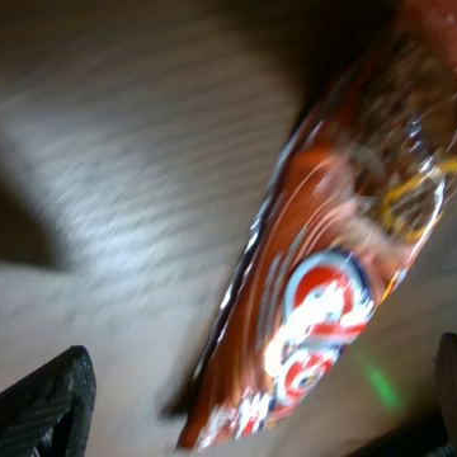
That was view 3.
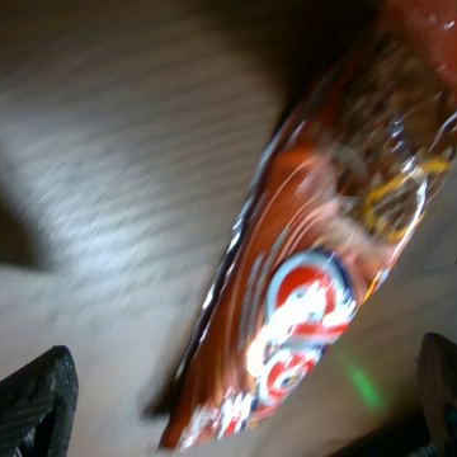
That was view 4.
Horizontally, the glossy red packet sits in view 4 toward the right.
